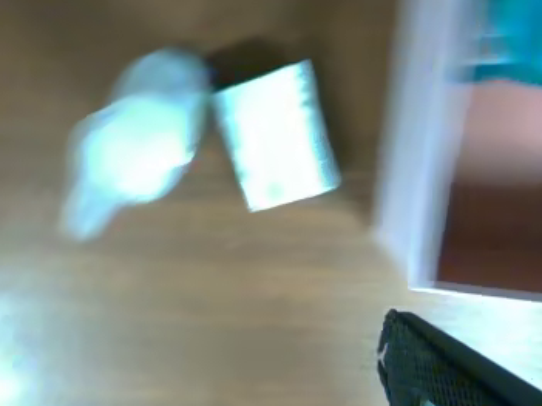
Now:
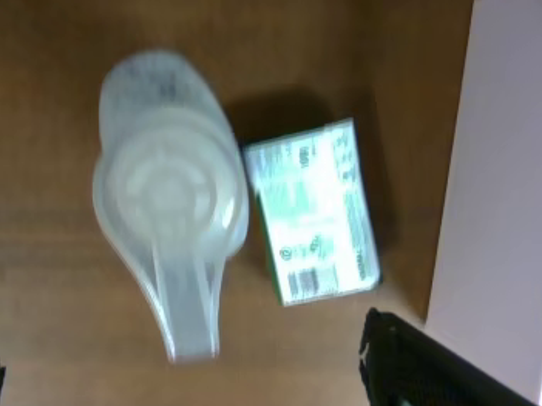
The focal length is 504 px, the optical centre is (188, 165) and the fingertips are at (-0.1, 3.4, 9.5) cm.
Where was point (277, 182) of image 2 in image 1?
[242, 118]
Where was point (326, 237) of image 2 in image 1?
[288, 157]
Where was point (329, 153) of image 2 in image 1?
[289, 88]
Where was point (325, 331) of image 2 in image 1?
[289, 231]
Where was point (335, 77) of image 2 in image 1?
[297, 27]
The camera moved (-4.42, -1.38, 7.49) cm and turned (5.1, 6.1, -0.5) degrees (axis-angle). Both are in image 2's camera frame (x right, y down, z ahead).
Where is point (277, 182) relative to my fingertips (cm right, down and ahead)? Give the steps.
In image 1: (242, 118)
Lens distortion: small
Without the rotation = (242, 118) rotated by (-5.1, -6.1, 0.5) degrees = (188, 163)
Shift in x = 188 − 277 = -89 px
Pixels from centre = 188 − 188 = 0 px
Depth = (focal length × move right − pixels from centre × move ahead) ÷ shift = (504 × (-4.42) − 0 × 7.49) ÷ (-89) = (-2227.68 − 0) ÷ (-89) = -2227.68 ÷ (-89) = 25.0 cm
Right of the camera = (x − centre x) × depth ÷ focal length = (277 − 188) × 25.0 ÷ 504 = 4.4 cm
Down from the camera = (y − centre y) × depth ÷ focal length = (182 − 165) × 25.0 ÷ 504 = 0.8 cm
From the fingertips = (right, down, depth) − fingertips = (4.4, 0.8, 25.0) − (-0.1, 3.4, 9.5) = (4.5, -2.6, 15.5) cm
Is that point where the fingertips would close? no
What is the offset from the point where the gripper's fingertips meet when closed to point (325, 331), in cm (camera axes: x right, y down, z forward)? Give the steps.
In image 1: (289, 231)
Lens distortion: small
Without the rotation = (289, 231) rotated by (-5.1, -6.1, 0.5) degrees = (234, 277)
Shift in x = 234 − 325 = -91 px
Pixels from centre = 234 − 188 = 46 px
Depth = (focal length × move right − pixels from centre × move ahead) ÷ shift = (504 × (-4.42) − 46 × 7.49) ÷ (-91) = (-2227.68 − 344.54) ÷ (-91) = -2572.22 ÷ (-91) = 28.3 cm
Right of the camera = (x − centre x) × depth ÷ focal length = (325 − 188) × 28.3 ÷ 504 = 7.7 cm
Down from the camera = (y − centre y) × depth ÷ focal length = (331 − 165) × 28.3 ÷ 504 = 9.3 cm
From the fingertips = (right, down, depth) − fingertips = (7.7, 9.3, 28.3) − (-0.1, 3.4, 9.5) = (7.8, 5.9, 18.8) cm
Is that point where the fingertips would close? no
